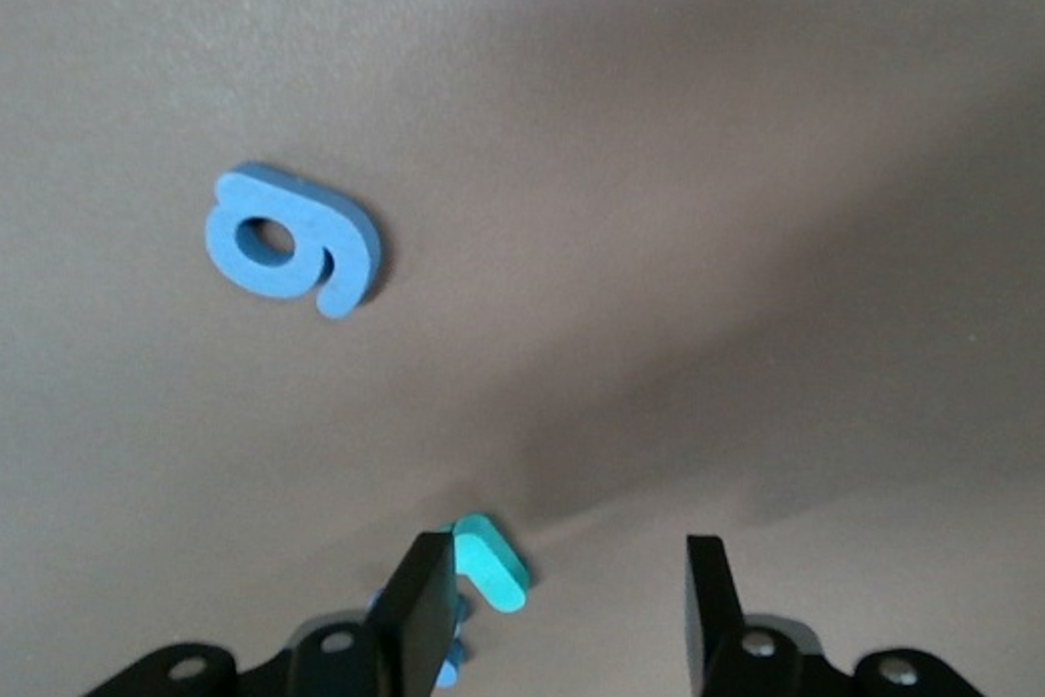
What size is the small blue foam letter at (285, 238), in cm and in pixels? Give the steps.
Real size ≈ 3.3 cm
Endpoints: (213, 211), (374, 271)
Size in the image = √((374 − 213)² + (271 − 211)²) = 172 px
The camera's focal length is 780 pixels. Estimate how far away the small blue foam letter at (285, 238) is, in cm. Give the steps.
Distance from the camera = focal length × real size ÷ size in the image = 780 × 3.3 ÷ 172 = 15.0 cm
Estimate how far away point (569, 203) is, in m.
0.158
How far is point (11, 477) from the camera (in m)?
0.181
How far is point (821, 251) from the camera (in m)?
0.162
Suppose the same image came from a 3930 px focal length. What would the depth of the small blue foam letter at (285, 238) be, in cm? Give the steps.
Distance from the camera = focal length × real size ÷ size in the image = 3930 × 3.3 ÷ 172 = 75.4 cm
